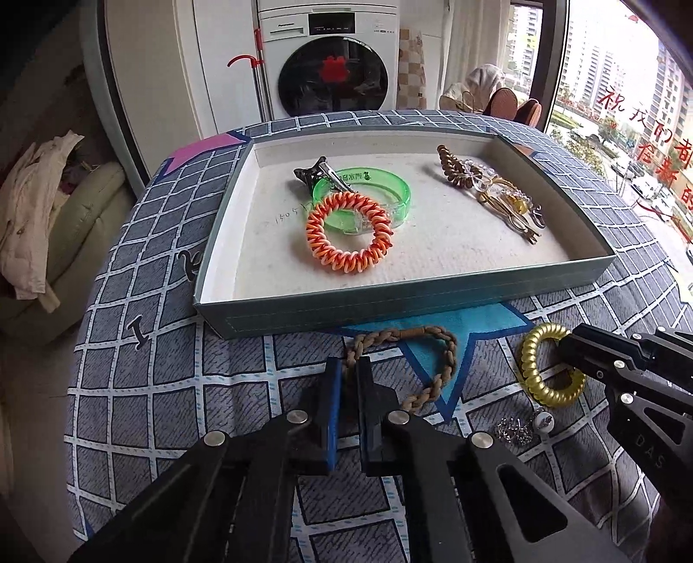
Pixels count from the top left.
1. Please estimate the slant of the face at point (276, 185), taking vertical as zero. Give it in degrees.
88
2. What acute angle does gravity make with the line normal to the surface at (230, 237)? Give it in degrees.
84
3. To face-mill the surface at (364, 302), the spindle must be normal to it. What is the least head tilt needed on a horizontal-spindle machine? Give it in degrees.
1
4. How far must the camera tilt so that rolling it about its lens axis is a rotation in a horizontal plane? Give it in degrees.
39
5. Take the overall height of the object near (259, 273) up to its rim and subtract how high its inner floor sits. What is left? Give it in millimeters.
31
